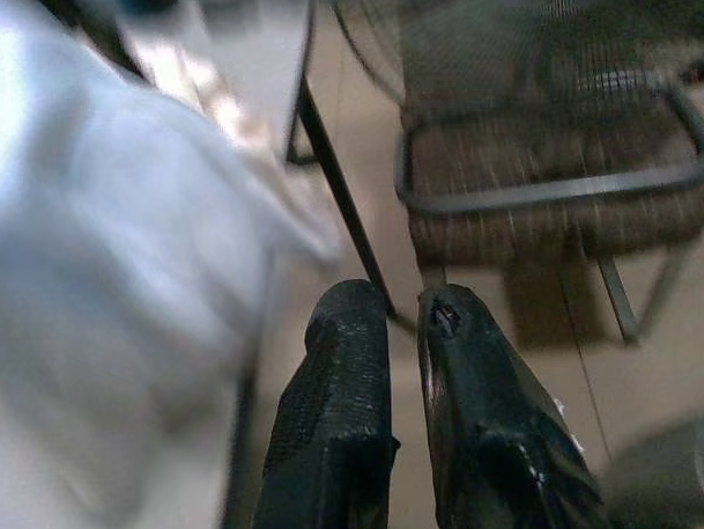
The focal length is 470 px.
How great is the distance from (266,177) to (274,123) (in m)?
0.09

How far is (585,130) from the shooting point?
0.65m

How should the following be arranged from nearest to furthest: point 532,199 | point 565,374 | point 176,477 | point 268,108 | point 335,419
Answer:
point 335,419 → point 176,477 → point 268,108 → point 532,199 → point 565,374

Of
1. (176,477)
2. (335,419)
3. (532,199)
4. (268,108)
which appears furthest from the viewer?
(532,199)

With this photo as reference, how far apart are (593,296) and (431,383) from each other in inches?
37.46

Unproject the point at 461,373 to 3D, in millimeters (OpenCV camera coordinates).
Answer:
(16, 16, 67)

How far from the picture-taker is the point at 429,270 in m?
0.73

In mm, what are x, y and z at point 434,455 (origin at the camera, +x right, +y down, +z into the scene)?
(12, 28, 68)

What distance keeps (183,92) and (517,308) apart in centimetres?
75.8

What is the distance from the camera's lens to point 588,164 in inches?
24.38

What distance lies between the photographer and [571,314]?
896 mm

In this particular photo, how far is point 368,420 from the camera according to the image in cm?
6.1

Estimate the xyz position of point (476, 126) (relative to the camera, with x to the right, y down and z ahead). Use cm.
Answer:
(18.6, -20.5, 69.3)

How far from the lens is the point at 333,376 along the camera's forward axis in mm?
66

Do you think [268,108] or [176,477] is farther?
[268,108]

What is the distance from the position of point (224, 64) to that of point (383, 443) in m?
0.46

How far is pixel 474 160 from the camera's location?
66.0 centimetres

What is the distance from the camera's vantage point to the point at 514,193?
2.021ft

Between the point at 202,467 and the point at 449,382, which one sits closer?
the point at 449,382

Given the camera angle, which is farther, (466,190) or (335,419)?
(466,190)

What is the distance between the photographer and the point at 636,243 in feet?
2.03

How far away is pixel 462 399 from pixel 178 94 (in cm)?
39.6

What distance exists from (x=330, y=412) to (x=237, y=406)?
0.18 m
